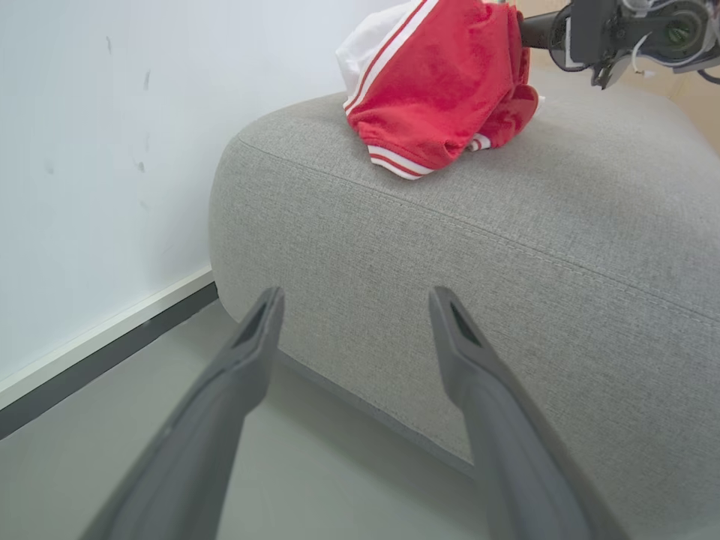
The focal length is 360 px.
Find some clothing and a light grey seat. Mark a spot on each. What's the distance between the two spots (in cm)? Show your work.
Clothing: at (434, 57), depth ≈ 28.2 cm
Light grey seat: at (595, 237), depth ≈ 25.7 cm
Gap in the image plane ≈ 18.2 cm
Depth gap = 28.2 − 25.7 = 2.5 cm
Distance = √(gap in the image plane² + depth gap²) = √(18.2² + 2.5²) = 18.4 cm
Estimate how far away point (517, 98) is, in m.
0.310
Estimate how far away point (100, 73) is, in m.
0.353
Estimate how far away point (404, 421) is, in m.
0.367
